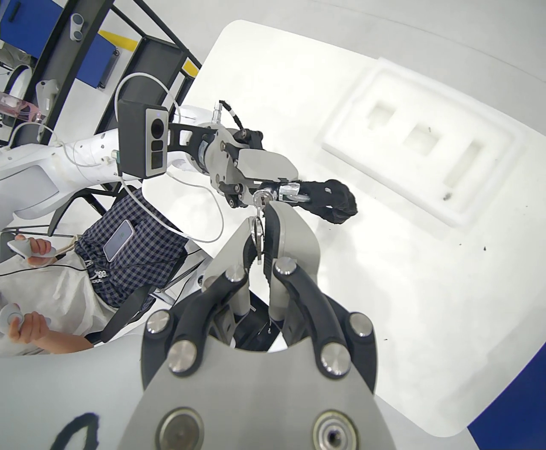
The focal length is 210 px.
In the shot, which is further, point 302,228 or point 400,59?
point 400,59

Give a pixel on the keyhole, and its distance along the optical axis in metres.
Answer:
(260,197), 0.195 metres

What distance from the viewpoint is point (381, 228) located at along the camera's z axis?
42.0 cm

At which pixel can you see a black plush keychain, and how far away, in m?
[332, 201], 0.193 m

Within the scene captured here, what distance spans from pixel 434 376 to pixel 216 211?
1.998 feet

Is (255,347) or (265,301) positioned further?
(255,347)

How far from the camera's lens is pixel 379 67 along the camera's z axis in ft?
1.321

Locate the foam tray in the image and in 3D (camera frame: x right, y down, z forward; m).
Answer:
(340,147), at (0.152, -0.145, 0.415)

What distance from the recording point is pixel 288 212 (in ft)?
0.365

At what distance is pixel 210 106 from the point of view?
0.576 metres

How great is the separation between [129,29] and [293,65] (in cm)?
215.6

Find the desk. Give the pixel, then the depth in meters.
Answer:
[426,307], 0.384 meters

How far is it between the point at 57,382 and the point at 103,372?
5.2cm

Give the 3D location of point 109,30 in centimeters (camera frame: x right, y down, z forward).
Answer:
(-150.1, -180.2, 176.3)

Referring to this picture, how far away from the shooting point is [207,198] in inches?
22.19

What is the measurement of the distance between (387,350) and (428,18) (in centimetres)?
158.3

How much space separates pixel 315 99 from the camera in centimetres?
47.3

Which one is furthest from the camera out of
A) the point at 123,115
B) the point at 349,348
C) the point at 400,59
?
the point at 400,59

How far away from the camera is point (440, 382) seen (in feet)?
1.199

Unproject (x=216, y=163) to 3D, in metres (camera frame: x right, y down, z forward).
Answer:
(-0.062, -0.067, 0.253)

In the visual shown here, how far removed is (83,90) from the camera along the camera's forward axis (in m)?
1.846
